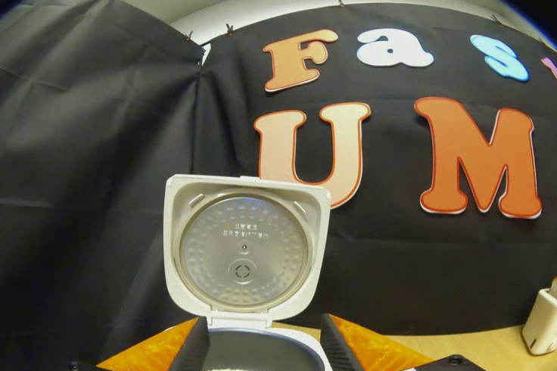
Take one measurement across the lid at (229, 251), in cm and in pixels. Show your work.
Physical size ≈ 23.9 cm
Edge pixels: (163, 249), (322, 255)
Apparent size = √((322 - 163)² + (255 - 249)²) = 159 px
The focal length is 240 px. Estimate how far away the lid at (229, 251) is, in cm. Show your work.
Distance from the camera = focal length · physical size / apparent size = 240 · 23.9 / 159 = 36.1 cm
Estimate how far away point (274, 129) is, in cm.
65.9
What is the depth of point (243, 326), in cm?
35.6
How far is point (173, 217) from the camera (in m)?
0.331
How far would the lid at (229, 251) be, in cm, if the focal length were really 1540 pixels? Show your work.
Distance from the camera = focal length · physical size / apparent size = 1540 · 23.9 / 159 = 231.5 cm
